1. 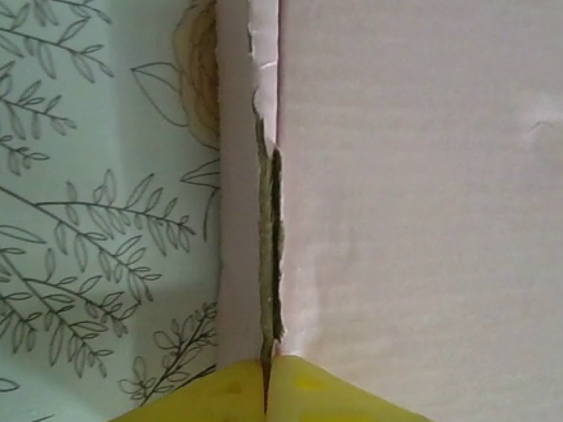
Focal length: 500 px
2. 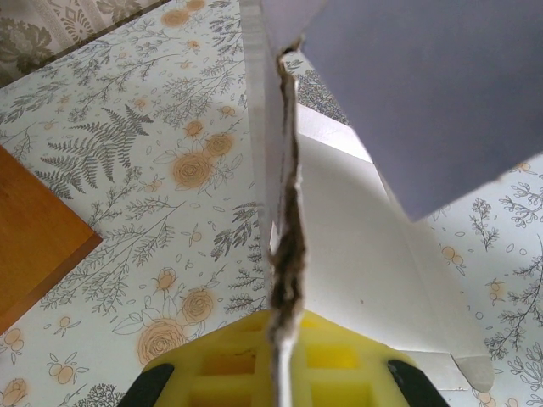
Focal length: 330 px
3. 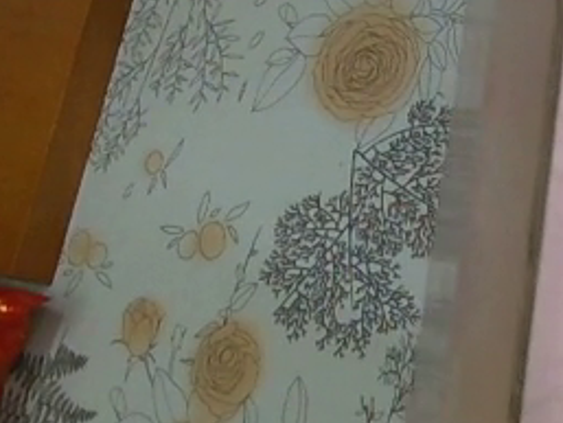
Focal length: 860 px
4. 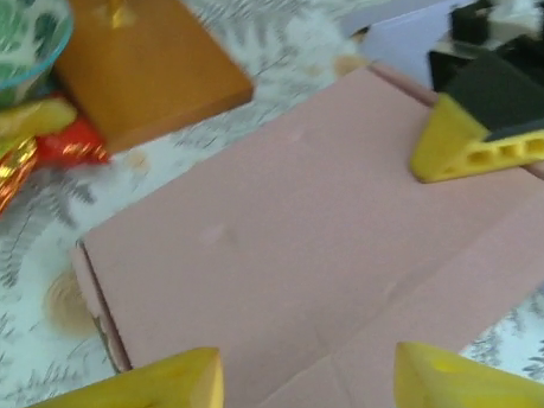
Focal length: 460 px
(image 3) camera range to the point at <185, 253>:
30.1cm
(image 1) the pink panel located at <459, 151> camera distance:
14.6cm
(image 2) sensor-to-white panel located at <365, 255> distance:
28.9cm
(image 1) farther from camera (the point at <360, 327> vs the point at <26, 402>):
The point at <360, 327>
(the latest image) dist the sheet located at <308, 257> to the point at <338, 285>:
1.9cm
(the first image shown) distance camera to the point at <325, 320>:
13.1cm
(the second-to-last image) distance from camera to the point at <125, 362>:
30.5cm
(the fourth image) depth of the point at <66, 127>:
27.1cm
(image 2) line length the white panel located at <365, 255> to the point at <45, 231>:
29.2cm
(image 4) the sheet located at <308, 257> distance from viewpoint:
19.9cm
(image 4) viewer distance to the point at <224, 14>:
41.2cm
